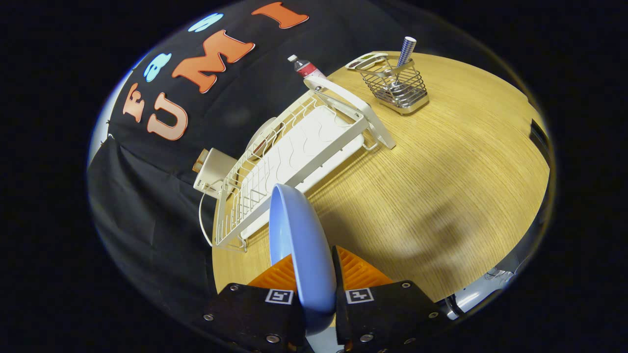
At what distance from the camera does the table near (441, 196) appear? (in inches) Maybe 5.5 inches.
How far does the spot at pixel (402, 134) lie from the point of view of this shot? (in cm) Around 21.4 centimeters.
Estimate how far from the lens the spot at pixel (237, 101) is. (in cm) 57.9 centimeters.
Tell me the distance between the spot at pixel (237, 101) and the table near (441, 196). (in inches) Approximately 31.9 inches.
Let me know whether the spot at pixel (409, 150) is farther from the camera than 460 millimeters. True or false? false
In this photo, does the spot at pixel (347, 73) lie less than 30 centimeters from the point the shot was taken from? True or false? false
